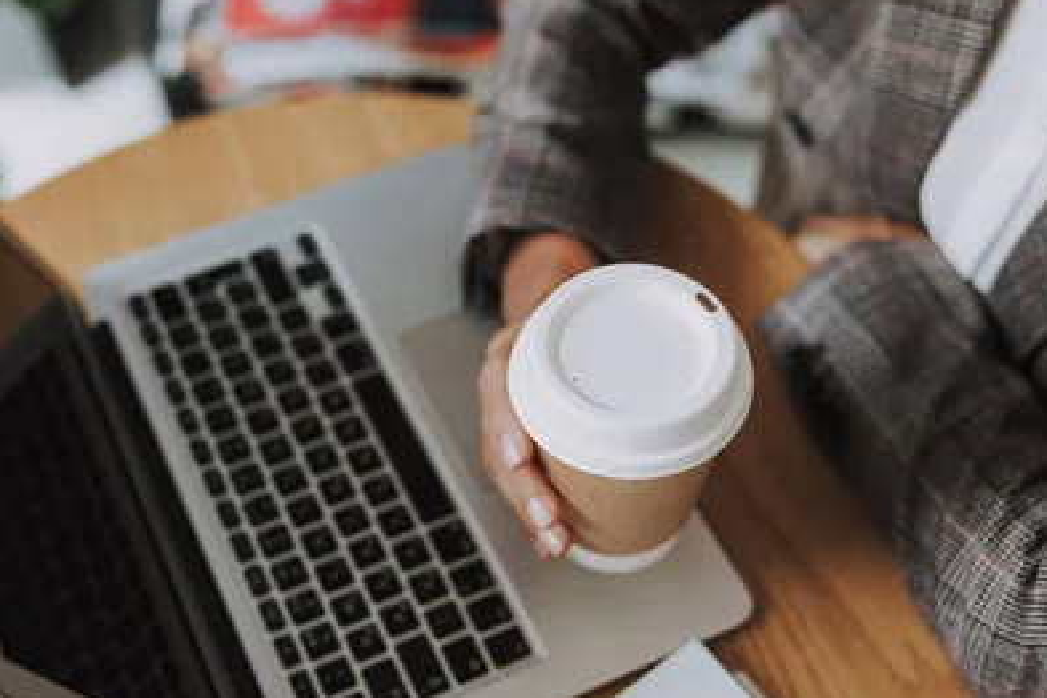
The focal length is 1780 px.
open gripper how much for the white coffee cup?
about 9.8 cm
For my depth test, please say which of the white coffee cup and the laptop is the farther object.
the laptop
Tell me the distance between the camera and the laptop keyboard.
about 71.1 cm
